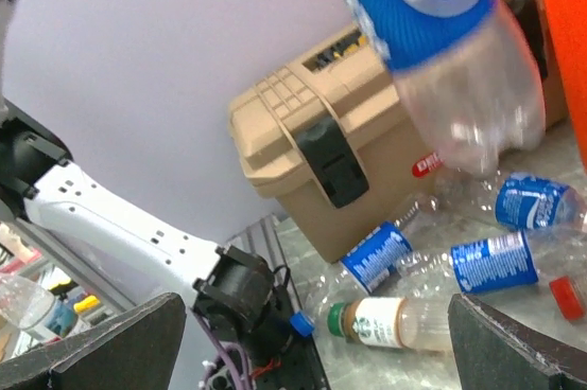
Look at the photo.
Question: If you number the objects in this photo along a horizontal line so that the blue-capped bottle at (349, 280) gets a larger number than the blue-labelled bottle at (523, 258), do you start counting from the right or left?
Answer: right

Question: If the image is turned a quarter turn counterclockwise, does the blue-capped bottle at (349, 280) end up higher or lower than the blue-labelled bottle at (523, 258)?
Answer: lower

